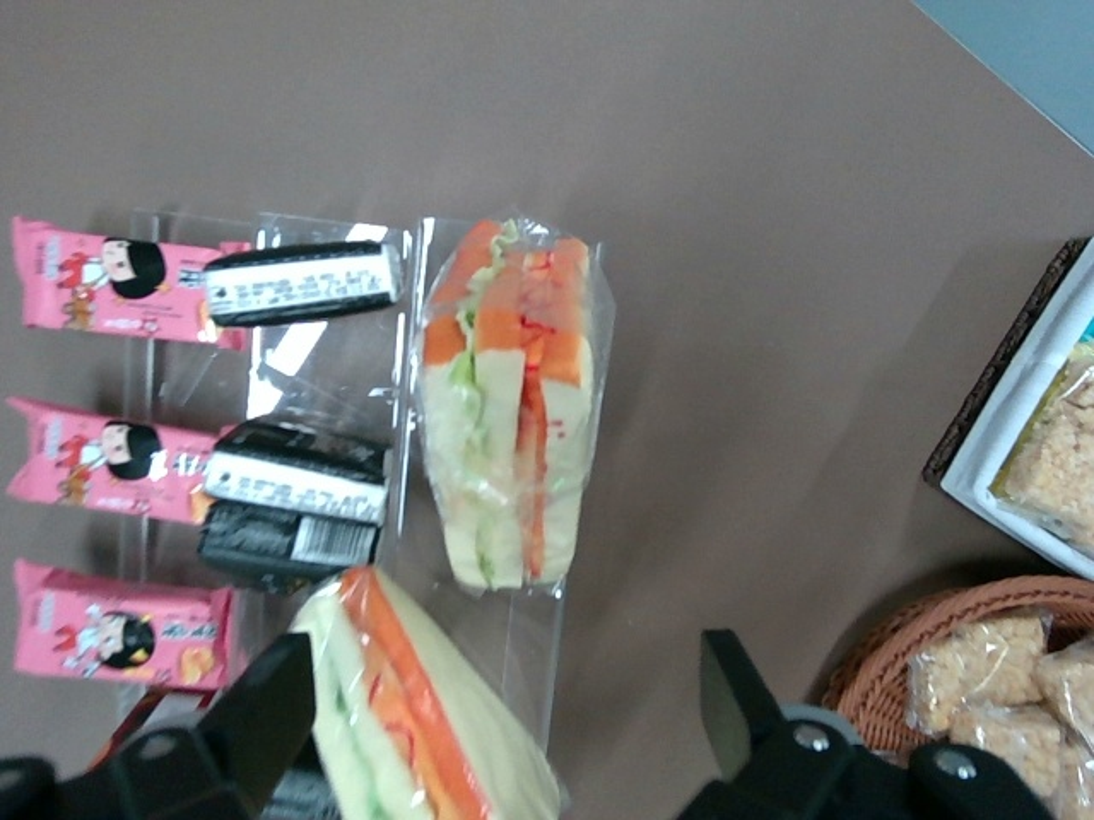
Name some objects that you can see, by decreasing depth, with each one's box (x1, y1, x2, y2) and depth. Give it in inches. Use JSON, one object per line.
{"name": "wrapped rice cracker", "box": [908, 610, 1048, 736], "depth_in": 17.9}
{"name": "wrapped rice cracker", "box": [950, 706, 1063, 800], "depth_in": 17.1}
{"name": "white rectangular tray", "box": [940, 243, 1094, 579], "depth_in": 17.0}
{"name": "brown wicker basket", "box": [822, 576, 1094, 752], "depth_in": 16.9}
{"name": "clear plastic tray", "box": [118, 212, 564, 747], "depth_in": 16.2}
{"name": "pink snack package", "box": [14, 559, 232, 690], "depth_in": 13.6}
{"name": "pink snack package", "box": [7, 396, 215, 524], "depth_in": 13.3}
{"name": "pink snack package", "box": [12, 217, 250, 350], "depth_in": 12.8}
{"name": "black wrapped snack", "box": [198, 501, 379, 594], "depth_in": 11.1}
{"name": "black wrapped snack", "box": [205, 417, 390, 526], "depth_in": 10.9}
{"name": "black wrapped snack", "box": [203, 241, 402, 326], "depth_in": 10.6}
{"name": "wrapped sandwich", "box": [294, 567, 561, 820], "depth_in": 9.2}
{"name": "wrapped sandwich", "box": [419, 220, 614, 589], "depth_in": 6.8}

